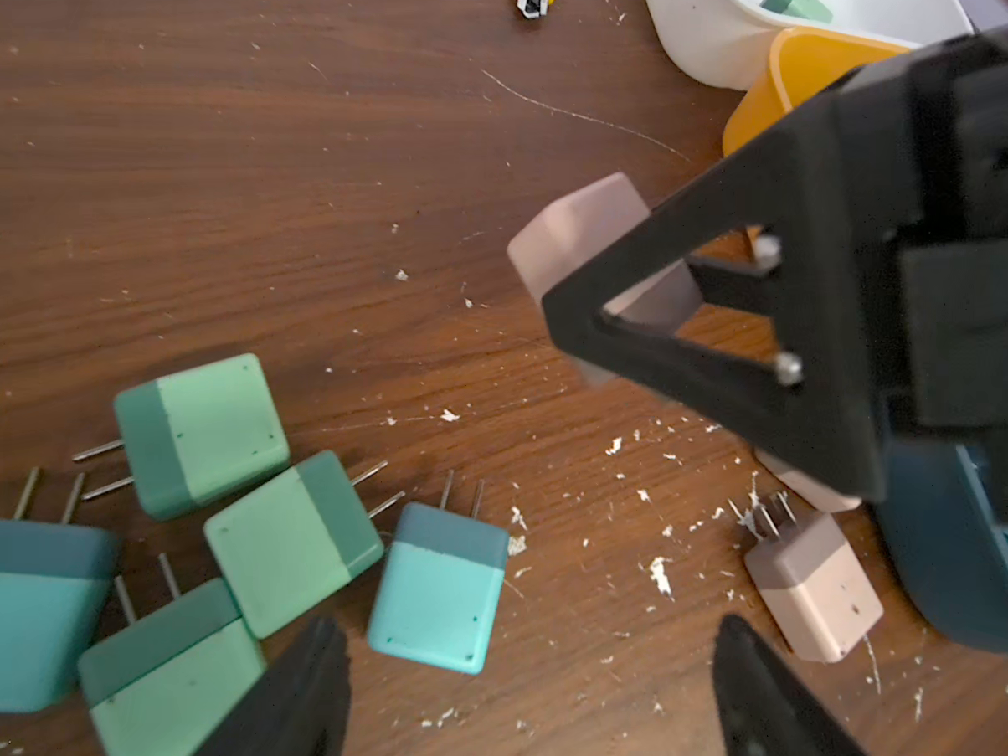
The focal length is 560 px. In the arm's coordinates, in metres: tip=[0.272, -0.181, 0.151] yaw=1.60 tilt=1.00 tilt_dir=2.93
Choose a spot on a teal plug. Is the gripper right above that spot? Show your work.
Teal plug: at (10, 591)
Where the gripper would land: (409, 628)
Error right in the image ≈ -0.114 m
Error up in the image ≈ 0.009 m
Image right, in the arm's axes = (cos(yaw), sin(yaw)) = (cos(1.60), sin(1.60)) = (-0.029, 1.000)
Image up, in the arm's axes = (-sin(yaw), cos(yaw)) = (-1.000, -0.029)
Move = error right · image right + error up · image up = -0.114 · (-0.029, 1.000) + 0.009 · (-1.000, -0.029) = (-0.006, -0.114) m
New position = tip + move = (0.272, -0.181) + (-0.006, -0.114) = (0.266, -0.295) m
Distance to move = √((-0.006)² + (-0.114)²) = 0.114 m
Lined up (within 0.02 m)? 0.114 ≥ 0.02, so no
